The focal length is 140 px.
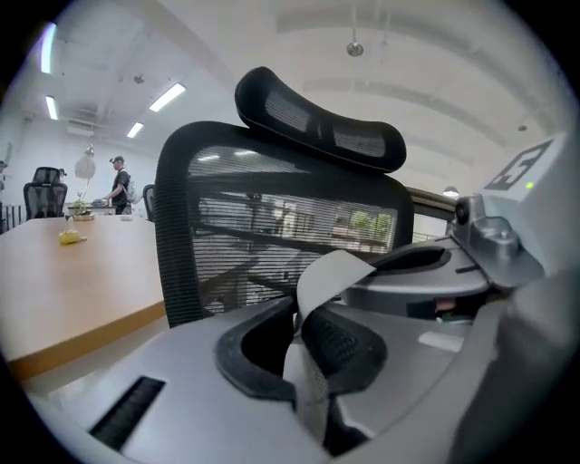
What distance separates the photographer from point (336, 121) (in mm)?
236

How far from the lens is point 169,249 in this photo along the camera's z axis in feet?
0.406

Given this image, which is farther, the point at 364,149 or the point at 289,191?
the point at 364,149

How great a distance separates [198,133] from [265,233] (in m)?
0.173

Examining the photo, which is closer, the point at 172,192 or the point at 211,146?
the point at 172,192

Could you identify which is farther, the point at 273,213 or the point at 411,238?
the point at 411,238

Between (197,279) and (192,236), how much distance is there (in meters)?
0.053

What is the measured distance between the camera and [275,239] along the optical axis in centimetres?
19.3

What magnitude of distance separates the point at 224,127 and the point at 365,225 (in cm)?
30.0

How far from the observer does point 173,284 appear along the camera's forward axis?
0.120 m

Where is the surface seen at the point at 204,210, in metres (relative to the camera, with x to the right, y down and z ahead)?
(-0.109, -0.025, 0.155)

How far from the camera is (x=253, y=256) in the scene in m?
0.180

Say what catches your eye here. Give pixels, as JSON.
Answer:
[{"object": "black mesh chair", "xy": [271, 204]}, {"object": "grey bag strap", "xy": [331, 271]}]

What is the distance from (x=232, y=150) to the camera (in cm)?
16.8

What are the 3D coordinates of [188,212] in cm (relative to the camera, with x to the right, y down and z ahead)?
(-12.5, -2.2, 14.6)

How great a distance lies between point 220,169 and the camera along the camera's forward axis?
0.163m

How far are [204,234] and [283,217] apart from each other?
10.9 cm

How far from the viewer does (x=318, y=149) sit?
0.210 meters
